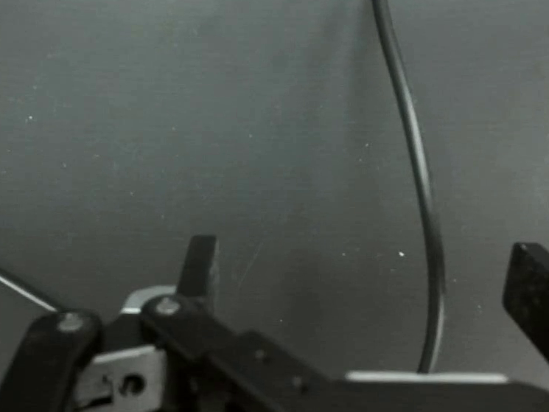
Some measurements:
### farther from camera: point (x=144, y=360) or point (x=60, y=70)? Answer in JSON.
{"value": "point (x=60, y=70)"}

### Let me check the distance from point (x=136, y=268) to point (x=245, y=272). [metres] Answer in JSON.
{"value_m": 0.053}

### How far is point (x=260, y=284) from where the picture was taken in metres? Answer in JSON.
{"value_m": 0.255}

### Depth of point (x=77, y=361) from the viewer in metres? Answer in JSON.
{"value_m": 0.096}

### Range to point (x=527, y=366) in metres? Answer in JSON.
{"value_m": 0.253}

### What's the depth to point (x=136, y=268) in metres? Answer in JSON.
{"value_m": 0.259}

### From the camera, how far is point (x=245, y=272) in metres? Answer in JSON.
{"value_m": 0.254}

